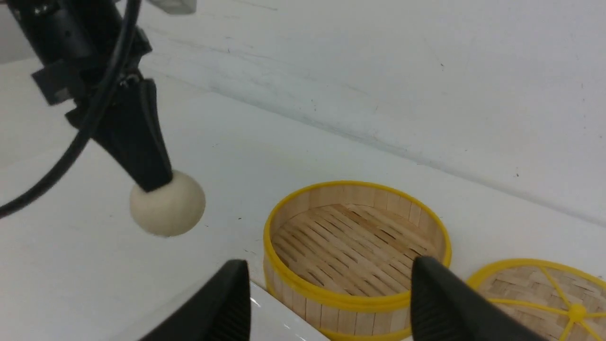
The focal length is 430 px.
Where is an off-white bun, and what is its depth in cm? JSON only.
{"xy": [167, 210], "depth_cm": 32.6}
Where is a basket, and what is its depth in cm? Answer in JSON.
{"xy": [350, 228], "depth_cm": 59.8}
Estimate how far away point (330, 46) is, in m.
0.855
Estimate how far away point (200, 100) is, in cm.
107.8
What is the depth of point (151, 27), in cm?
121.3
